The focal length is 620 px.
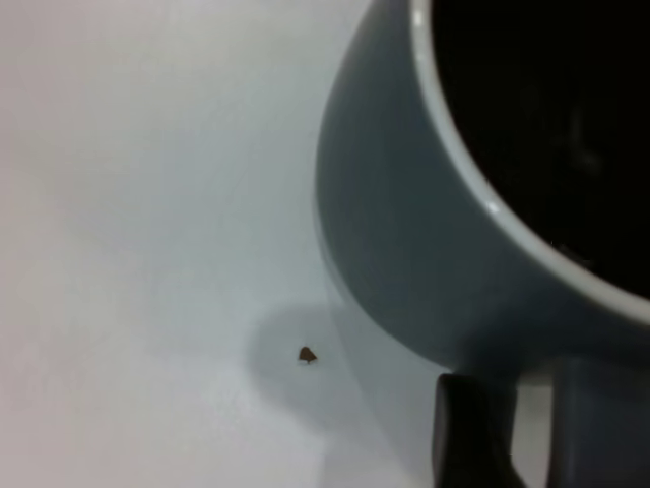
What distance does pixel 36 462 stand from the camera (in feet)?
0.525

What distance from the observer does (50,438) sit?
0.527 ft

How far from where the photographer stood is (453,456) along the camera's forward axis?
91 millimetres

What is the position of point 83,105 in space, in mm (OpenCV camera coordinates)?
(-67, -41, 178)

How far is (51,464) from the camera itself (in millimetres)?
161

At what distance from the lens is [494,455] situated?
0.091 m

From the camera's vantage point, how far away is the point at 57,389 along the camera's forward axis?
0.162 meters

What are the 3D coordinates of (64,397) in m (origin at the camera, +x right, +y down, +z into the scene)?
(-0.066, 0.038, 0.162)

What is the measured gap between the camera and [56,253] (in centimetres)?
17.0

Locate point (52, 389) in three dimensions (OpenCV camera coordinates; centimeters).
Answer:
(-6.9, 3.6, 16.2)

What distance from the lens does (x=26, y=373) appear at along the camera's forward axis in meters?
0.161

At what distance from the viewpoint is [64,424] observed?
16.1cm
